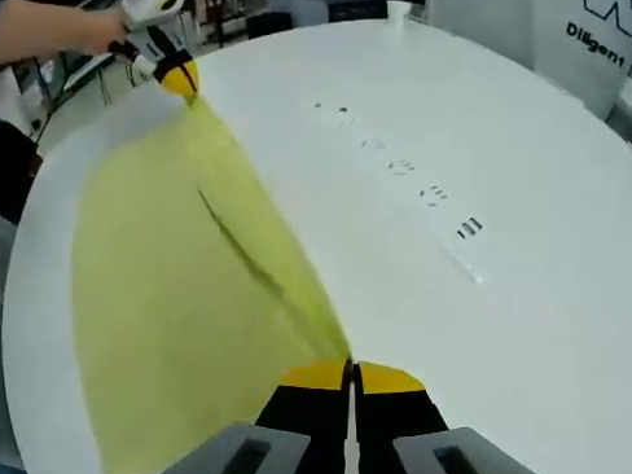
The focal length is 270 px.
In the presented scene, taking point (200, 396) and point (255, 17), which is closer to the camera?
point (200, 396)

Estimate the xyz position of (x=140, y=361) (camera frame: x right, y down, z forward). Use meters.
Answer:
(-0.122, 0.084, 0.146)

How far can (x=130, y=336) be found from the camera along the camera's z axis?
0.512 feet

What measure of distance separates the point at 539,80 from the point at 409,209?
58.2 centimetres

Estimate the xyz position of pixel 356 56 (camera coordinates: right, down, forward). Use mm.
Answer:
(66, -329, 418)

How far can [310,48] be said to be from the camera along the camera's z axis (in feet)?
1.515

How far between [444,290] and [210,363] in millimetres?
157

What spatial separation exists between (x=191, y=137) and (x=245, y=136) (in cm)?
7.5

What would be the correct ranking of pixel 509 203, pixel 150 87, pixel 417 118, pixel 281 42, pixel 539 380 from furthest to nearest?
pixel 281 42
pixel 150 87
pixel 417 118
pixel 509 203
pixel 539 380

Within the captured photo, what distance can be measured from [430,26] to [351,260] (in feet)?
2.857

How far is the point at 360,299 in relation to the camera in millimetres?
170

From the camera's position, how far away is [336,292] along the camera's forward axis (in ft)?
0.573

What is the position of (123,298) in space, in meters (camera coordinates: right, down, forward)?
(-0.153, 0.048, 0.174)

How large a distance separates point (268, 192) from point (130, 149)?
24.6 cm

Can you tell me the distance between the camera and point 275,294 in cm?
17.1

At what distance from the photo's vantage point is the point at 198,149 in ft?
0.907

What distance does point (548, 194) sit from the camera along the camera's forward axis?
205mm

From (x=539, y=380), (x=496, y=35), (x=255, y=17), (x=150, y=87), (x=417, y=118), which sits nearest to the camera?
(x=539, y=380)

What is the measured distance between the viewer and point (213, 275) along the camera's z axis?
18.2 centimetres

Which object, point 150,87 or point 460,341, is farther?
point 150,87

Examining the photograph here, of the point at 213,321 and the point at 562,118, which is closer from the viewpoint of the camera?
the point at 213,321

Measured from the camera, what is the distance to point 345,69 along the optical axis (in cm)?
37.9

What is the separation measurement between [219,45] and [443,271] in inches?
153.59
